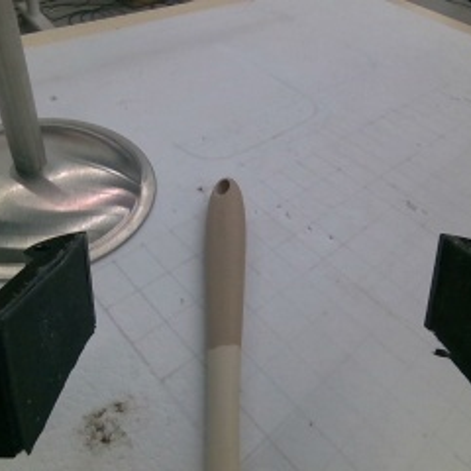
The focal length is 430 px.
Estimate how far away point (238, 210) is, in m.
0.254
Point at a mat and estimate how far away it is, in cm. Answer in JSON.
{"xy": [391, 148], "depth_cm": 34.3}
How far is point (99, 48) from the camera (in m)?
0.408
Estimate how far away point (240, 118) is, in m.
0.348
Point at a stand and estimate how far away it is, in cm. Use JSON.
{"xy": [28, 193], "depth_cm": 24.8}
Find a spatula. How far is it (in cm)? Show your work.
Location: (224, 303)
Edge pixels: (205, 324), (242, 324)
Size in pixels = 242 - 205 = 37 px
Physical size: about 1.8 cm
Distance = focal length * physical size / size in pixels = 430 * 1.8 / 37 = 20.9 cm
